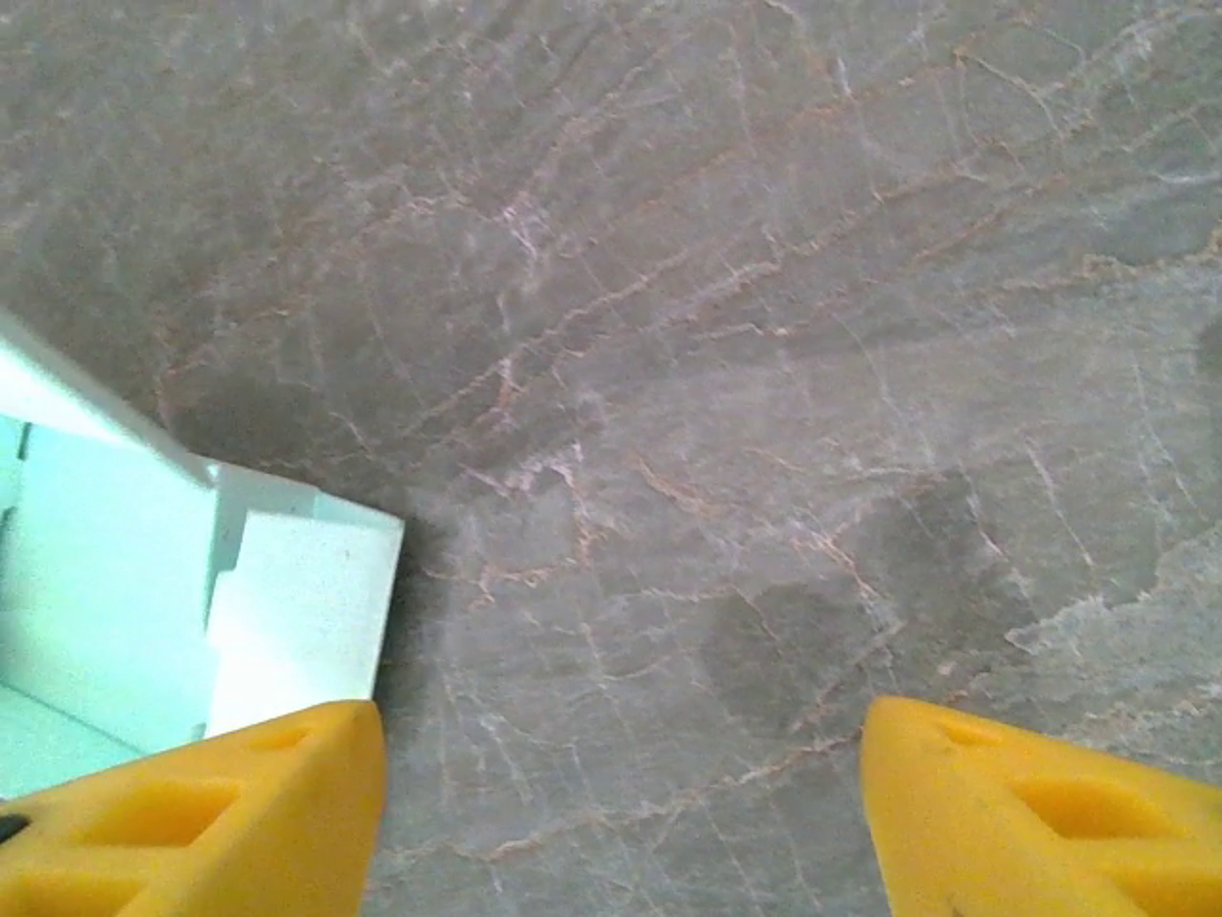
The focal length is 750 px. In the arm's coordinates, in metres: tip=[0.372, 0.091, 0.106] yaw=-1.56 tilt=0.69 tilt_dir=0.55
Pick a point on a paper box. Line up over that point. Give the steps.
Paper box: pixel (289, 612)
Spot straight below the gripper: (771, 645)
Gap right in the image ≈ -0.112 m
Gap up in the image ≈ 0.006 m
Image right, in the arm's axes = (cos(yaw), sin(yaw)) = (cos(-1.56), sin(-1.56)) = (0.011, -1.000)
Image up, in the arm's axes = (-sin(yaw), cos(yaw)) = (1.000, 0.011)
Move = gap right × image right + gap up × image up = -0.112 × (0.011, -1.000) + 0.006 × (1.000, 0.011) = (0.005, 0.112) m
Goal = tip + move = (0.372, 0.091) + (0.005, 0.112) = (0.377, 0.203) m
Length of the move = √(0.005² + 0.112²) = 0.112 m
Lined up to begin with (within 0.02 m)? 0.112 ≥ 0.02, so no
